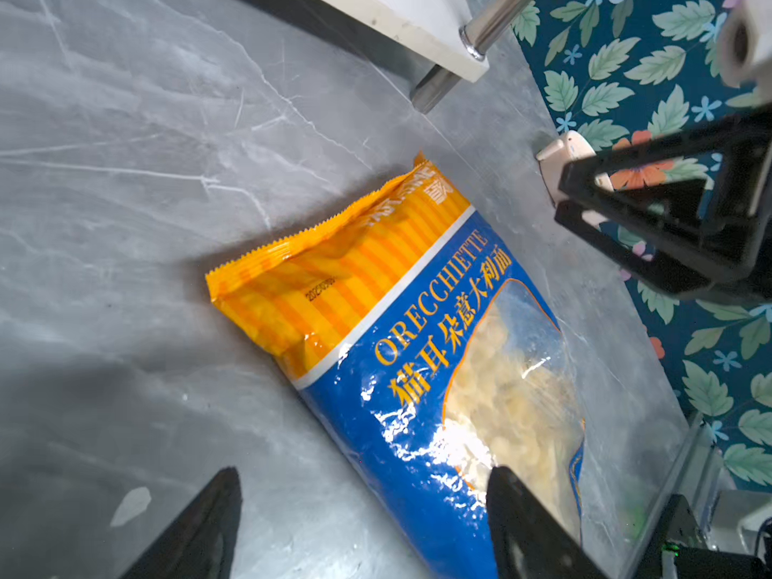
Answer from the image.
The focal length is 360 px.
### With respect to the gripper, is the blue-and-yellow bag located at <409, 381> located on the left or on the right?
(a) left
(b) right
b

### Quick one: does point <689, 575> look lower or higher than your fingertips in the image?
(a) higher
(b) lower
b

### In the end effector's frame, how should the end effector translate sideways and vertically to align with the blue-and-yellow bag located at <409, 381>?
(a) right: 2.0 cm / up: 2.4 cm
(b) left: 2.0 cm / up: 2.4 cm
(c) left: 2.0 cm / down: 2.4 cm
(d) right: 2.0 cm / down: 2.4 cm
d

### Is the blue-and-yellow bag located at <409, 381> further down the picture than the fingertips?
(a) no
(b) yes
a

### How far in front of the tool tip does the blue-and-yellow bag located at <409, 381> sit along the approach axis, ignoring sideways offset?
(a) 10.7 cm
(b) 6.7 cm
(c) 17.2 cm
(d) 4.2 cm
b

